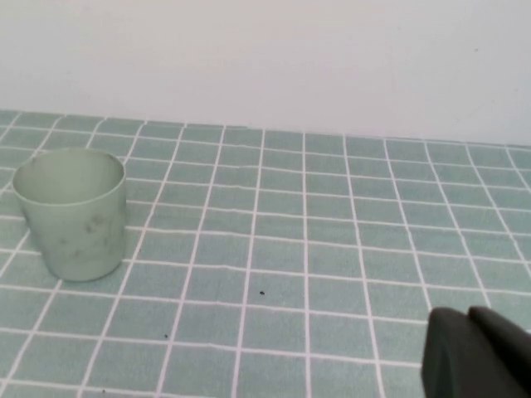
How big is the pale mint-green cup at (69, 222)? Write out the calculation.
Physical size ≈ 10.2 cm
Edge pixels: (69, 148), (69, 279)
Size in the image = 279 - 148 = 131 px
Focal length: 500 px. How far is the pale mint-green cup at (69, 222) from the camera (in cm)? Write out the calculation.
Distance from the camera = focal length · physical size / size in the image = 500 · 10.2 / 131 = 38.9 cm
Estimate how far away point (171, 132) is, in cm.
62.4
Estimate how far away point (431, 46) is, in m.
0.549
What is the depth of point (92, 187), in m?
0.412
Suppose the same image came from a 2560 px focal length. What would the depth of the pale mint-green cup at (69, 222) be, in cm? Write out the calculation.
Distance from the camera = focal length · physical size / size in the image = 2560 · 10.2 / 131 = 199.3 cm
